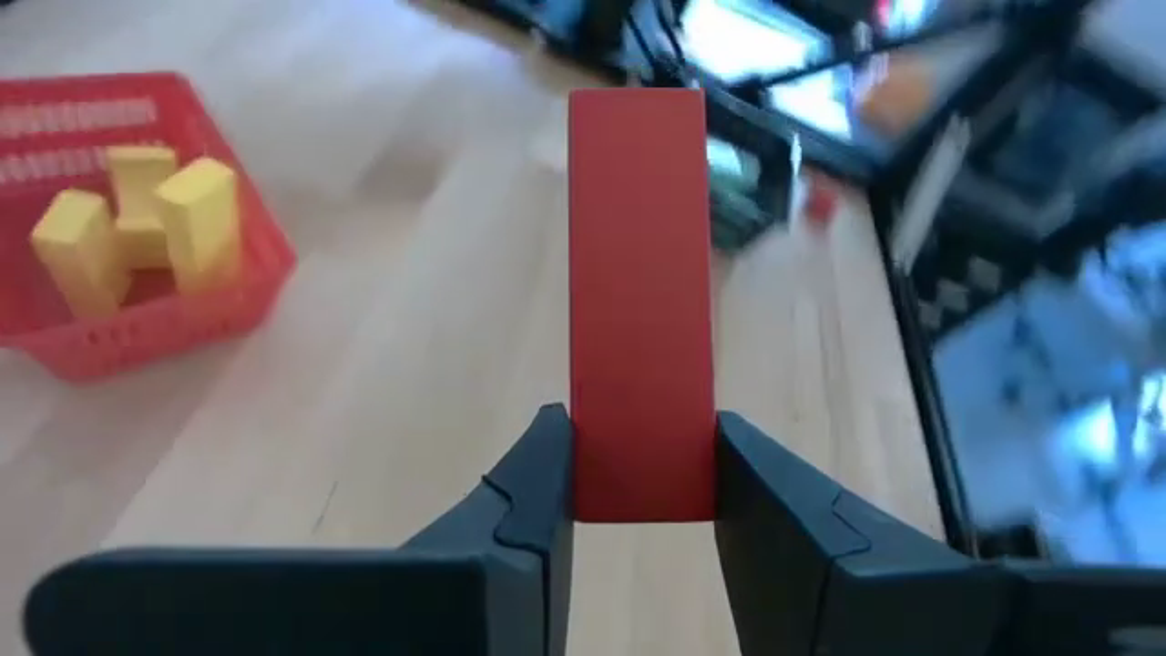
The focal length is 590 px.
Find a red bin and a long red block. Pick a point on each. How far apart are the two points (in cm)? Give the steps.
Red bin: pixel (221, 301), depth ≈ 27.6 cm
Long red block: pixel (638, 274), depth ≈ 9.8 cm
Offset across the image ≈ 18.2 cm
Depth offset = 27.6 − 9.8 = 17.8 cm
Straight-line distance = √(offset across the image² + depth offset²) = √(18.2² + 17.8²) = 25.5 cm
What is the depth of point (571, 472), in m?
0.08
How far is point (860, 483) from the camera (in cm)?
43.2
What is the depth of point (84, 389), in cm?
27.5
